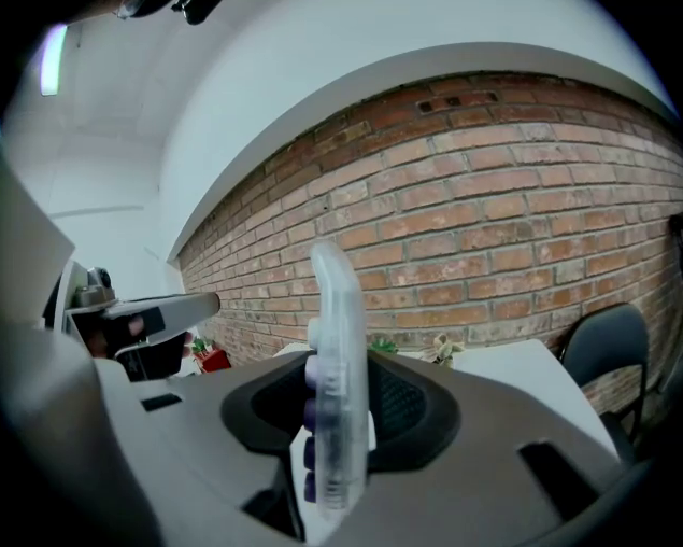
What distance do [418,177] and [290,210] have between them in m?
0.383

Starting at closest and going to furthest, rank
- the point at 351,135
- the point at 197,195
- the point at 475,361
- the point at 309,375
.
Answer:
the point at 309,375 → the point at 475,361 → the point at 351,135 → the point at 197,195

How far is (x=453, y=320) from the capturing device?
1.109ft

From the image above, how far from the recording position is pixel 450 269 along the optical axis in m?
0.325

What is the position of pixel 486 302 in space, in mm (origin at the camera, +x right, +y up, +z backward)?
(331, -66, -296)

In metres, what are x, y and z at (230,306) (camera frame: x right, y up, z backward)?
(-0.626, -0.187, -0.808)

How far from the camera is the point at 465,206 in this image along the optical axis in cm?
28.5

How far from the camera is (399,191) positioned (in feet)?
1.129

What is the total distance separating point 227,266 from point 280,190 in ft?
1.705

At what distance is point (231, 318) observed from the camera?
2.723ft

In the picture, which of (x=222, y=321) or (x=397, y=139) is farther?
(x=222, y=321)

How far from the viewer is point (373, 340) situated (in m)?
0.443

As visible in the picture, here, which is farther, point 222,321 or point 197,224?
point 222,321

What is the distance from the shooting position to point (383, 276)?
0.398 m

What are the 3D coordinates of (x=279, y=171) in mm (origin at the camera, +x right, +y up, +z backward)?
(-215, 350, -485)

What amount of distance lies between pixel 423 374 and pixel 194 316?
6.86 inches

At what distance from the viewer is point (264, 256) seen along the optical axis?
0.590 meters

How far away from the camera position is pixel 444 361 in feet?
0.843

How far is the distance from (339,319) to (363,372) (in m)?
0.033

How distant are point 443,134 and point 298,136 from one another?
1.395 ft

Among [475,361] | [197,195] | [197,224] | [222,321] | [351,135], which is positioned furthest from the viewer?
[222,321]

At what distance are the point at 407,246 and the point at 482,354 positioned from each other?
0.322m

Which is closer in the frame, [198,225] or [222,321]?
[198,225]
